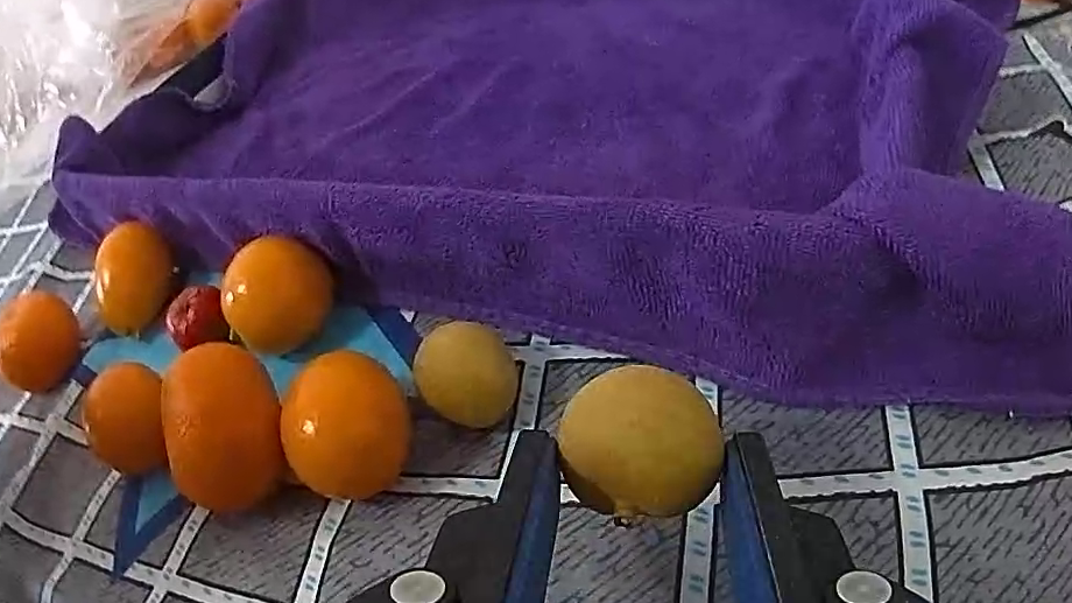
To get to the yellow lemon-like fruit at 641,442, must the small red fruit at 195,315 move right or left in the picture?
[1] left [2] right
[2]
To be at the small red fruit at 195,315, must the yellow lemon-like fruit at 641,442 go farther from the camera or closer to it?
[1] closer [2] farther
[2]
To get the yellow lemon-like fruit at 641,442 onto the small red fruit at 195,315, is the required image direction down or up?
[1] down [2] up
[2]
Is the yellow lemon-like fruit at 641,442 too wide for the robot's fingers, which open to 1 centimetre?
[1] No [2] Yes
[2]
